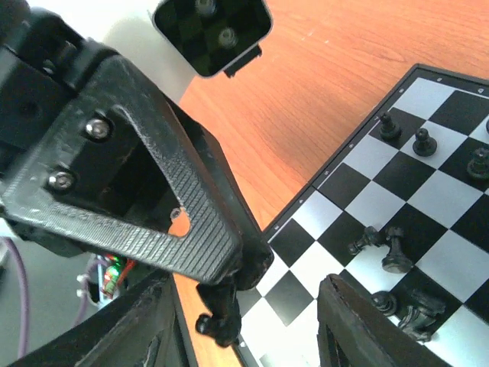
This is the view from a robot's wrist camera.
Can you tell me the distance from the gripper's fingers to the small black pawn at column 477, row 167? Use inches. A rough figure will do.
7 in.

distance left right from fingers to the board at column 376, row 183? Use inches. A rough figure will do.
4 in to the right.

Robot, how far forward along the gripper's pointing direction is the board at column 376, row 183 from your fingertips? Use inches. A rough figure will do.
5 in.

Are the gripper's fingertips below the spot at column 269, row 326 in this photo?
No.

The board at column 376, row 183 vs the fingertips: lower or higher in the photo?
Higher.

